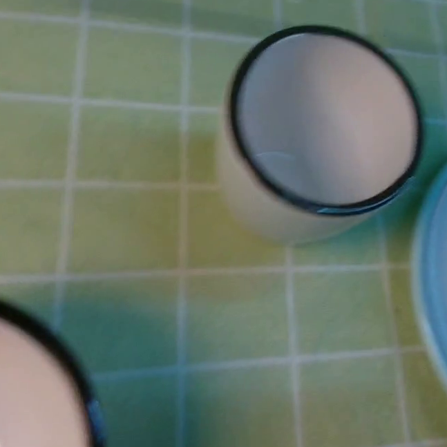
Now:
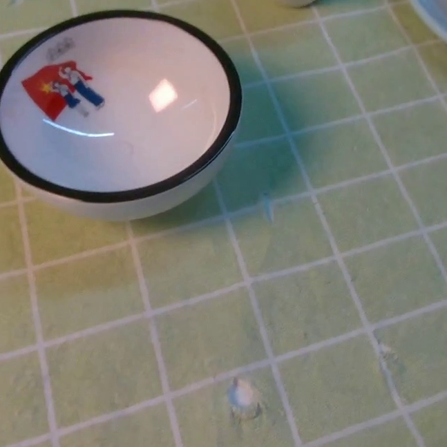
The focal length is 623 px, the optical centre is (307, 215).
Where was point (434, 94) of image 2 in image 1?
[402, 440]
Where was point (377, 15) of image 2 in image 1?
[366, 279]
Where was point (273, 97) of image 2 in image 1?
[185, 395]
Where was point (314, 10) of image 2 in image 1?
[287, 251]
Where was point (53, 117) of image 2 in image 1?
out of view
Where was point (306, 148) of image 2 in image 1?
out of view
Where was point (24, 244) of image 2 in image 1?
out of view
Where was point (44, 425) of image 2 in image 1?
out of view
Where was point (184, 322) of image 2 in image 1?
out of view
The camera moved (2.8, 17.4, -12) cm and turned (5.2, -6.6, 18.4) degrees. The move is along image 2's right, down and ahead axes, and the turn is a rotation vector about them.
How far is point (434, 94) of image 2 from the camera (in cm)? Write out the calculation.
Same point in image 1: (402, 440)
Lens distortion: small
With the camera's turn undone = (402, 440) rotated by (-5.2, 6.6, -18.4) degrees = (562, 457)
Parallax in y = 457 − 94 = 363 px
Pixels from centre = 457 − 215 = 242 px
Depth = (focal length × move down − pixels from centre × move ahead) / parallax = (623 × 17.4 − 242 × (-12)) / 363 = (10840.2 − (-2904)) / 363 = 13744.2 / 363 = 37.9 cm
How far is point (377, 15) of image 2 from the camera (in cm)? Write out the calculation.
Same point in image 1: (366, 279)
Lens distortion: small
With the camera's turn undone = (366, 279) rotated by (-5.2, 6.6, -18.4) degrees = (467, 303)
Parallax in y = 303 − 15 = 288 px
Pixels from centre = 303 − 215 = 88 px
Depth = (focal length × move down − pixels from centre × move ahead) / parallax = (623 × 17.4 − 88 × (-12)) / 288 = (10840.2 − (-1056)) / 288 = 11896.2 / 288 = 41.3 cm
